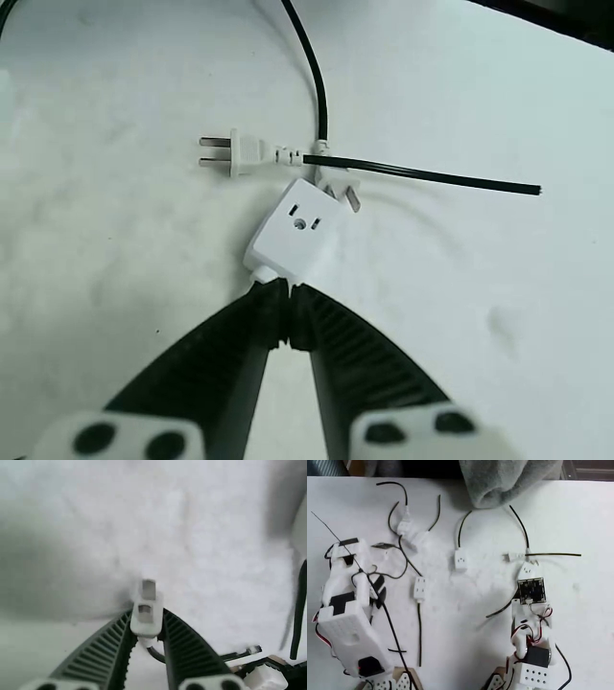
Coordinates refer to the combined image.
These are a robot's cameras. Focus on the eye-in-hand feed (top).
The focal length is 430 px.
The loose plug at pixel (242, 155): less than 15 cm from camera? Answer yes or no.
no
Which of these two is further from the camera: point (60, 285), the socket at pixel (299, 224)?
The socket at pixel (299, 224), I'd say.
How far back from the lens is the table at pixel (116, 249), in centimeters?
Roughly 21.0 cm.
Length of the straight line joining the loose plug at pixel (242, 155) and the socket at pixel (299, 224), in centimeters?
Approximately 4.8 cm.
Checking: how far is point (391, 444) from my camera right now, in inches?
2.9 in or so.
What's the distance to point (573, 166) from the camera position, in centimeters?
Roughly 33.9 cm.
